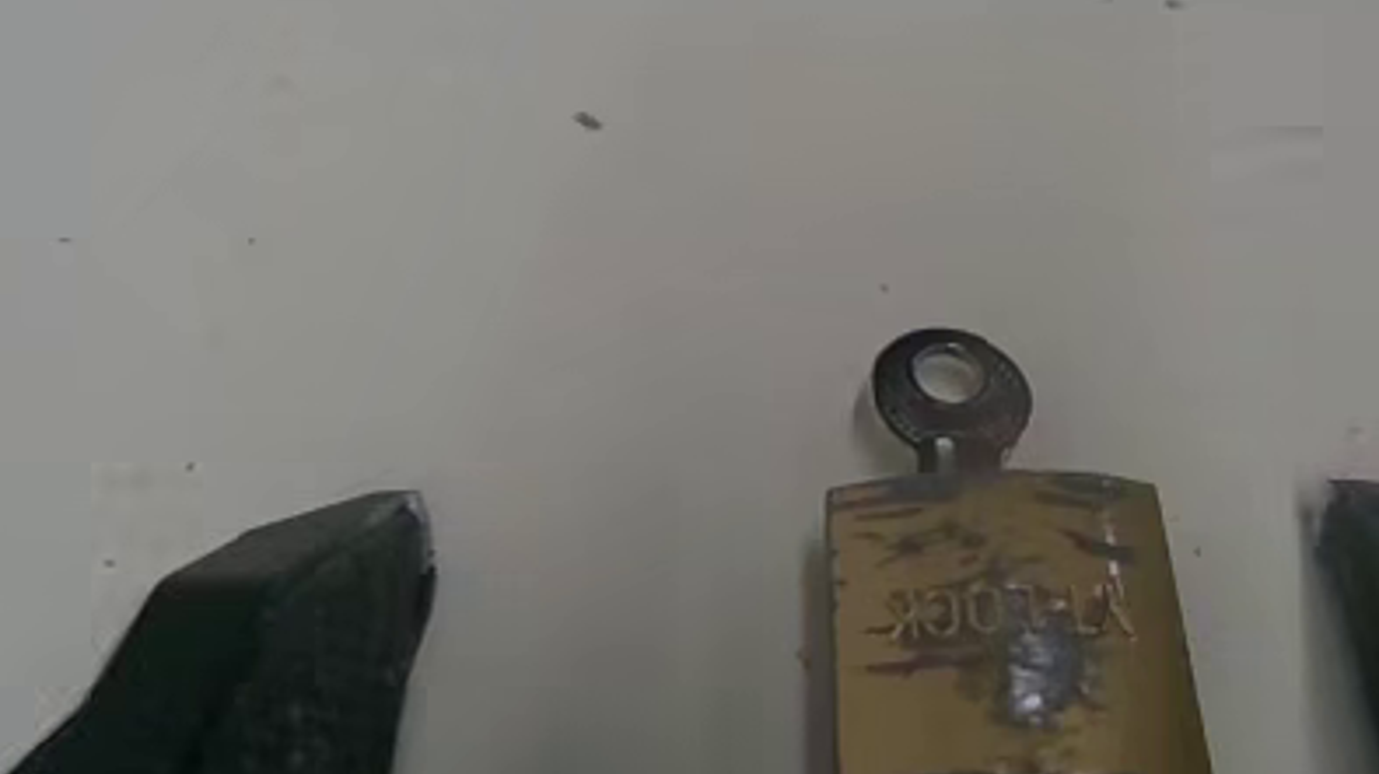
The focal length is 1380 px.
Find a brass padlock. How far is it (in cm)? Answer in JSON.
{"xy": [1016, 702], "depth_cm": 8.6}
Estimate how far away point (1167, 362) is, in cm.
11.0
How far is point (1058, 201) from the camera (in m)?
0.12
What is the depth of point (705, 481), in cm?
10.6
